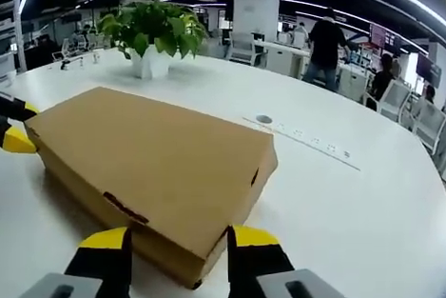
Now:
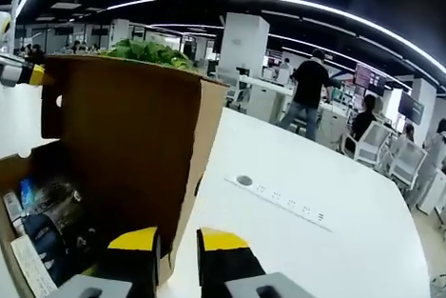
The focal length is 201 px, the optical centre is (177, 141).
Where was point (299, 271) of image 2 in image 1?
[331, 207]
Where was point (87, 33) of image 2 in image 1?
[96, 17]
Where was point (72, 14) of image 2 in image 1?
[77, 1]
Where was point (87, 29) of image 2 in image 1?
[96, 14]
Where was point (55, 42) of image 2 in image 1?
[64, 30]
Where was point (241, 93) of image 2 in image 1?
[257, 57]
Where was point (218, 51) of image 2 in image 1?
[230, 19]
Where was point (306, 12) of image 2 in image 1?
out of view
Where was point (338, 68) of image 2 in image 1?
[353, 30]
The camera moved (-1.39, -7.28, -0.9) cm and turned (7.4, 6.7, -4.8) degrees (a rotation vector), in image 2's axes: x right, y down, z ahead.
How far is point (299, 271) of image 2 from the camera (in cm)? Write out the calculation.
In image 1: (331, 207)
Lens distortion: too large to triangulate
Depth ≈ 22.7 cm
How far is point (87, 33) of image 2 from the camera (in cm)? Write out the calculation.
In image 1: (96, 17)
Lens distortion: too large to triangulate
Depth ≈ 555.3 cm
